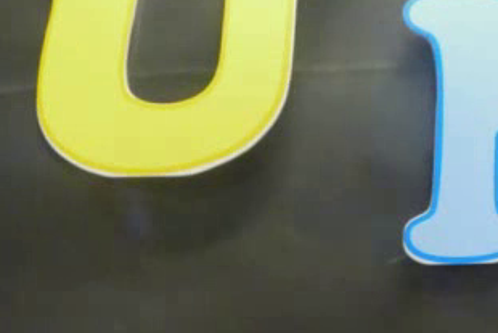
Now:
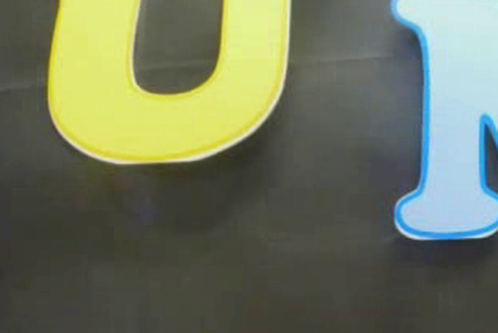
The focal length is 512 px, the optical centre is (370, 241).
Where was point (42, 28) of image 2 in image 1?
[34, 29]
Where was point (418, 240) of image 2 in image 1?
[429, 265]
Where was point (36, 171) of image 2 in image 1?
[24, 180]
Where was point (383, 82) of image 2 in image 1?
[393, 94]
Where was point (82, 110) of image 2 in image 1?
[73, 117]
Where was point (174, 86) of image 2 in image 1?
[171, 93]
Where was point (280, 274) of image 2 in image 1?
[280, 297]
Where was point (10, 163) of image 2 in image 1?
out of view
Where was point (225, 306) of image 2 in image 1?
[222, 329]
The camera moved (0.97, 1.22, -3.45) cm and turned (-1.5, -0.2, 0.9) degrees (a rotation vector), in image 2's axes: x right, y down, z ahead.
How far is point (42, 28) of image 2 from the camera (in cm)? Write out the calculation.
Same point in image 1: (34, 29)
Lens distortion: too large to triangulate
Depth by eye ≈ 50.4 cm
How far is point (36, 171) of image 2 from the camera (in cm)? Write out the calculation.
Same point in image 1: (24, 180)
Lens distortion: too large to triangulate
Depth by eye ≈ 53.2 cm
